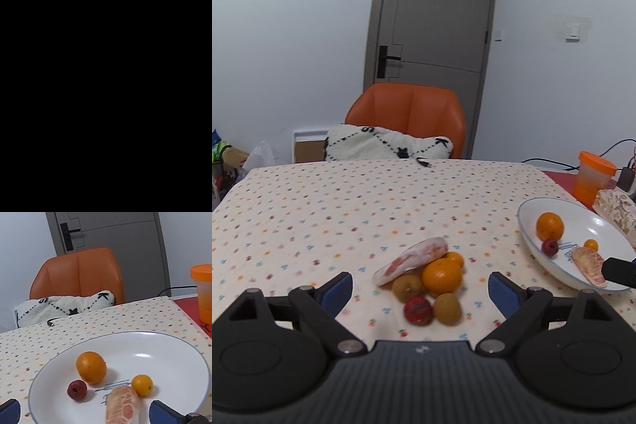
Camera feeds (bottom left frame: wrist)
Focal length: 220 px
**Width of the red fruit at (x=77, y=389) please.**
about 1.0 inches

